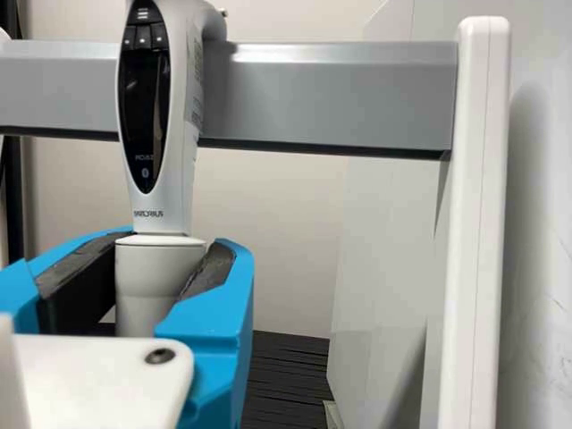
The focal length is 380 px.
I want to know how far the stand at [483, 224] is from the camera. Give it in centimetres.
14.7
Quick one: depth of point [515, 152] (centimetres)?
18.5
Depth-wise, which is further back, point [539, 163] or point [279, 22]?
point [279, 22]
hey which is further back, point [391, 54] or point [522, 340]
point [522, 340]
